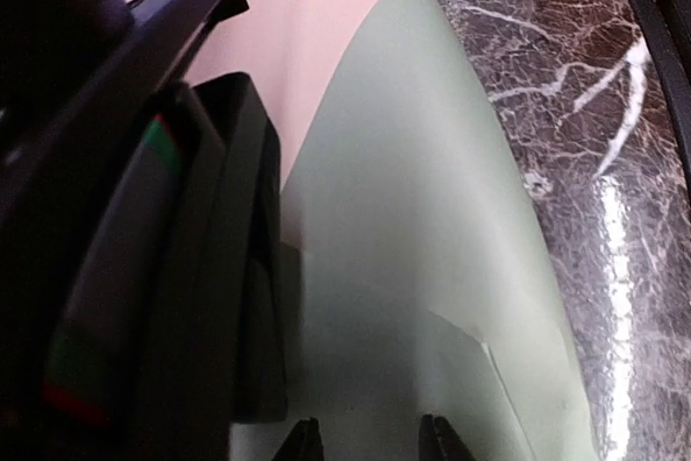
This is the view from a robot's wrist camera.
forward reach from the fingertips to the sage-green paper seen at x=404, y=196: 2 in
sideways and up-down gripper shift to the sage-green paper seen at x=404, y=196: right 0 in and up 2 in
